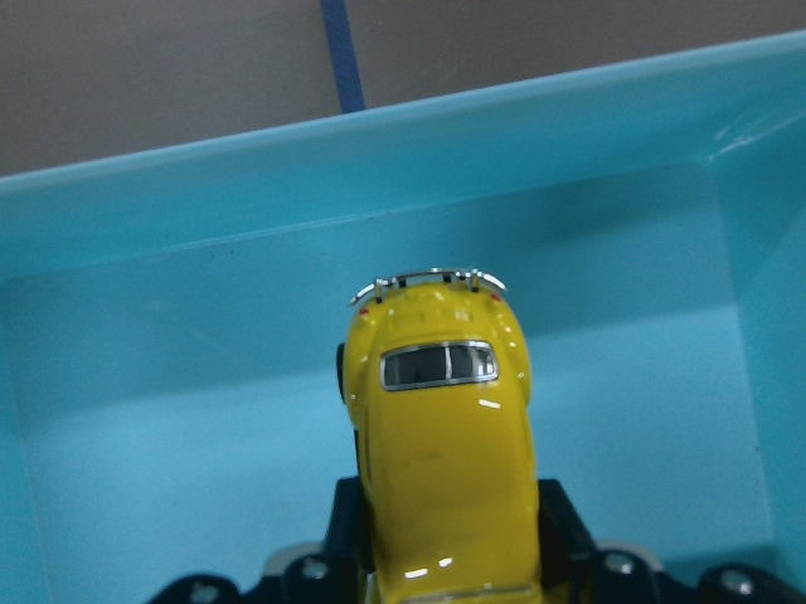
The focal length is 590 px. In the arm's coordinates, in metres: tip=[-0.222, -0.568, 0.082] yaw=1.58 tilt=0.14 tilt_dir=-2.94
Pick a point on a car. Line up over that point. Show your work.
Car: at (435, 374)
Going straight down, the gripper lands at: (448, 512)
Error right in the picture ~ -0.003 m
Error up in the picture ~ 0.041 m
Picture right, in the arm's axes = (cos(yaw), sin(yaw)) = (cos(1.58), sin(1.58)) = (-0.009, 1.000)
Picture up, in the arm's axes = (-sin(yaw), cos(yaw)) = (-1.000, -0.009)
Move = error right * picture right + error up * picture up = -0.003 * (-0.009, 1.000) + 0.041 * (-1.000, -0.009) = (-0.041, -0.003) m
New position = tip + move = (-0.222, -0.568) + (-0.041, -0.003) = (-0.263, -0.571) m
Length of the move = sqrt((-0.041)**2 + (-0.003)**2) = 0.041 m
Lined up before moving (within 0.02 m)? 0.041 >= 0.02, so no
